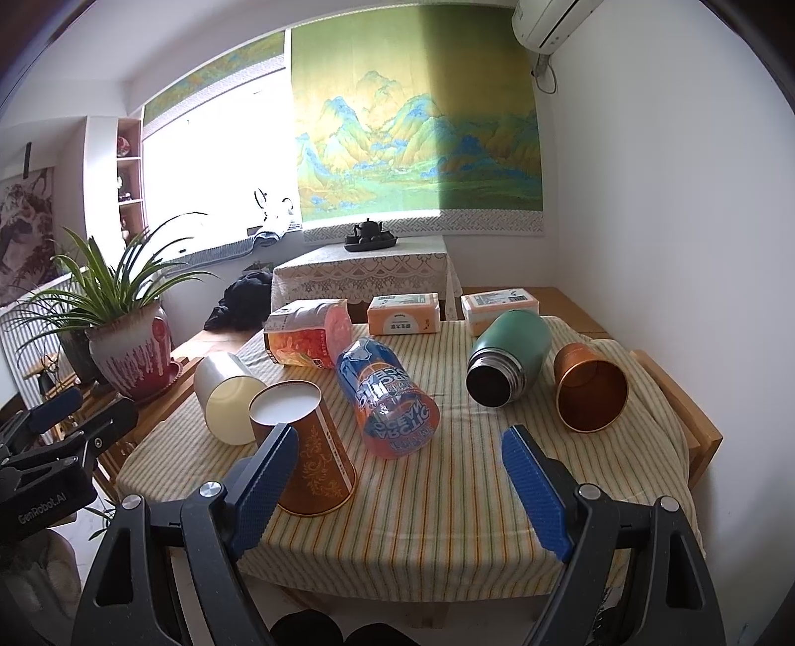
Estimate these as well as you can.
Which of the green flask located at (507, 358) or the orange paper cup located at (308, 452) could the wrist camera touch with a longer straight move?

The green flask

Splitting the image with a vertical line between the orange paper cup located at (308, 452) and the green flask located at (507, 358), is the green flask located at (507, 358) in the right or left part?

Right

Suppose a depth sensor read the orange paper cup located at (308, 452) as exactly as far away as the green flask located at (507, 358), and the reading for the green flask located at (507, 358) was accurate. Was the reading for the orange paper cup located at (308, 452) too low or too high?

Too high

Is it true that the copper cup located at (589, 388) is anywhere but the right half of the image?

No

If the wrist rolled 180 degrees so the camera is upside down, would the green flask located at (507, 358) show up to the right or left of the orange paper cup located at (308, 452)?

Left

In photo terms, if a rope tied to the cream cup located at (226, 398) is pulled rightwards, does the cream cup located at (226, 398) move toward the centre or away from the centre?

Toward the centre

